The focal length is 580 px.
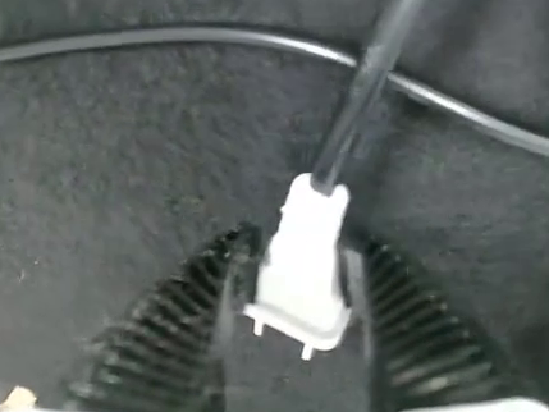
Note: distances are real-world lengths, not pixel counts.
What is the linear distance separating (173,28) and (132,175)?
0.040 m

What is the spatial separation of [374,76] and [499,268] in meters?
0.058

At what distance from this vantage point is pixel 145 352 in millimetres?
96

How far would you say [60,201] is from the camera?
0.149 meters

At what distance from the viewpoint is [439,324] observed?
9.8 cm

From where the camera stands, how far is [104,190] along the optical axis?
0.473 feet

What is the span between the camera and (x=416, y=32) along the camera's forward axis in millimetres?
104

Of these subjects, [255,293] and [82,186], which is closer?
[255,293]

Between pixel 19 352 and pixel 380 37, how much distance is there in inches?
6.00

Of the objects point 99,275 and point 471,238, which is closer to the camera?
point 471,238

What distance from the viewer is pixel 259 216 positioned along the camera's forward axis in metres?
0.139

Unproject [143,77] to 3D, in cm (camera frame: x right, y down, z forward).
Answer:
(-2.7, -2.7, 12.3)

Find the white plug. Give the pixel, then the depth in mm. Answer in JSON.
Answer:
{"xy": [300, 274], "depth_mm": 120}

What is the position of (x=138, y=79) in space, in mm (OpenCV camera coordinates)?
(-28, -27, 123)

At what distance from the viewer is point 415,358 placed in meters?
0.092

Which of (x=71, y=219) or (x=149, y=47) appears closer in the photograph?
(x=149, y=47)

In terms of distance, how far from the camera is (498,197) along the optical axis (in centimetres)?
12.1

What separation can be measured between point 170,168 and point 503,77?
75 mm
